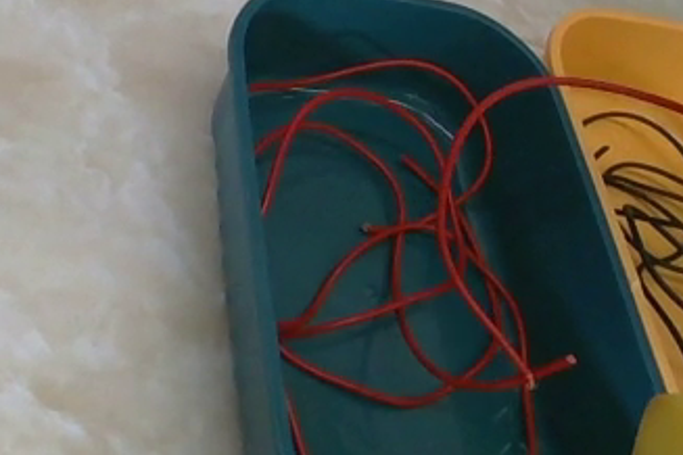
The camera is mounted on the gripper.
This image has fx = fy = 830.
Input: gap between jaw tips and the teal tray at (239, 149), in m? A rough figure will do. Reply in plain English.
Output: roughly 0.22 metres
